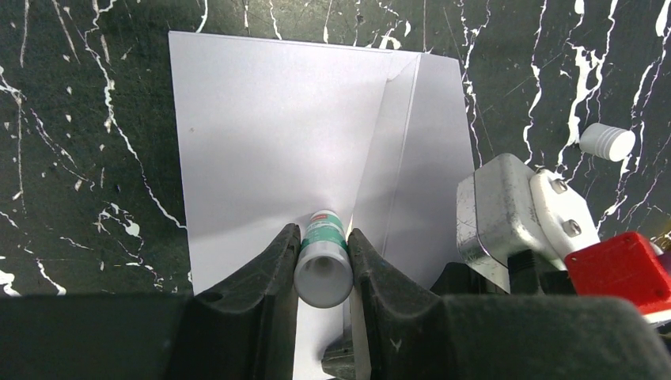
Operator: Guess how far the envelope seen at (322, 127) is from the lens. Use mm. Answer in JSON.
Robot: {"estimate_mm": 162}
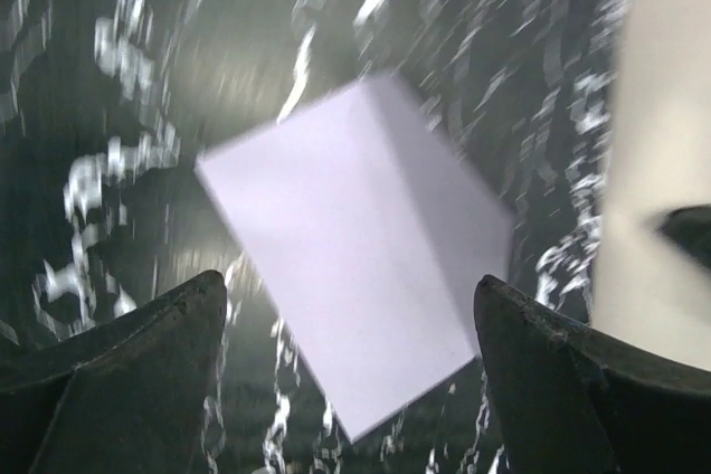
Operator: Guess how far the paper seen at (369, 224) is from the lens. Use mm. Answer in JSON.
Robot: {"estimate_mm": 313}
